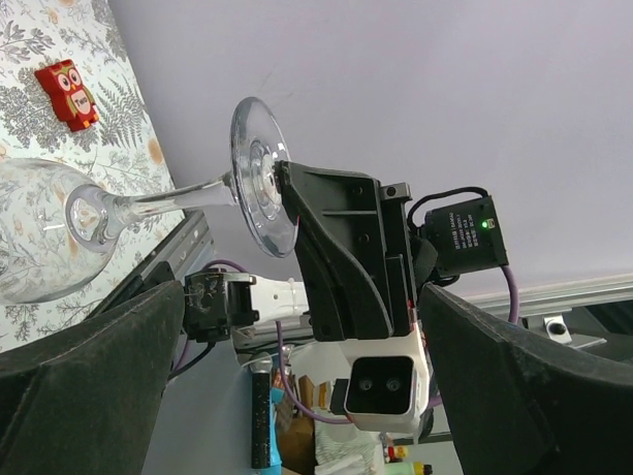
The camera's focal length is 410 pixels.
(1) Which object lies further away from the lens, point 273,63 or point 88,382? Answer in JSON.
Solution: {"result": "point 273,63"}
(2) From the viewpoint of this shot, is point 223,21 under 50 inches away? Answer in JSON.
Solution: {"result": true}
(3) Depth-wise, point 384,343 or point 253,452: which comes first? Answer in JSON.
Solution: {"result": "point 384,343"}
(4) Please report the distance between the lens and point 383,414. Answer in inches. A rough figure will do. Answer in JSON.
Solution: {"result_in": 9}
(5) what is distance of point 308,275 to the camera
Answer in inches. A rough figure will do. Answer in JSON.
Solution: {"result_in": 9}
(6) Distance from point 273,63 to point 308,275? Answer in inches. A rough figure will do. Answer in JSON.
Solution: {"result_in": 20}
